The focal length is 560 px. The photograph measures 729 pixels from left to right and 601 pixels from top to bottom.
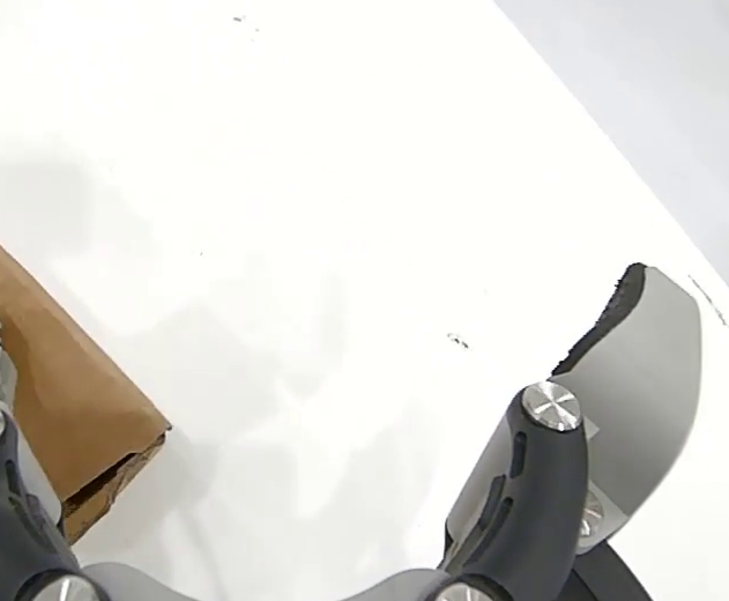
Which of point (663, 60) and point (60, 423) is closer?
point (60, 423)

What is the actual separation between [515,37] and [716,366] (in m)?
0.196

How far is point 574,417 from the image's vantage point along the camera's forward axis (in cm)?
8.0

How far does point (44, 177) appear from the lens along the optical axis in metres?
0.197

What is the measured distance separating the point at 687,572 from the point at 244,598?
19.4cm

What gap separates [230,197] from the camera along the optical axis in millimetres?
222

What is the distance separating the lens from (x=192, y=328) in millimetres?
207

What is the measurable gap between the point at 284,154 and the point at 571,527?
19.6 cm

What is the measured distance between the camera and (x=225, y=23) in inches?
9.36

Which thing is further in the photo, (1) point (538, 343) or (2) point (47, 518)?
(1) point (538, 343)

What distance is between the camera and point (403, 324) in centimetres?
23.8

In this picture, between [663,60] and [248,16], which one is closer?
[248,16]

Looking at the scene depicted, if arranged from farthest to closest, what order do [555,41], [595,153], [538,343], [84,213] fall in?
[555,41]
[595,153]
[538,343]
[84,213]

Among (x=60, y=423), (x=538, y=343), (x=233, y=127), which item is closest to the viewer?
(x=60, y=423)

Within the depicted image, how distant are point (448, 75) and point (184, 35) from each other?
13.1 centimetres

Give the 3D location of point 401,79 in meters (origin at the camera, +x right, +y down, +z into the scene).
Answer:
(0.014, -0.106, 0.264)

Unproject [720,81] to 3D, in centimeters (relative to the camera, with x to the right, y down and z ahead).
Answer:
(87.6, -53.7, 141.2)

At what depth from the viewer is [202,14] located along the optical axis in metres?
0.234

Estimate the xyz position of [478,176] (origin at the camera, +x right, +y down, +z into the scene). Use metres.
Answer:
(0.050, -0.057, 0.268)

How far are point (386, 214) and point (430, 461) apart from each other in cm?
10.4

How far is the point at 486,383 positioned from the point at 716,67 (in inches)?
61.47

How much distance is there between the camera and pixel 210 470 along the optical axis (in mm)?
200

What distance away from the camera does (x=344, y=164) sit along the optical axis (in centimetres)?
24.4
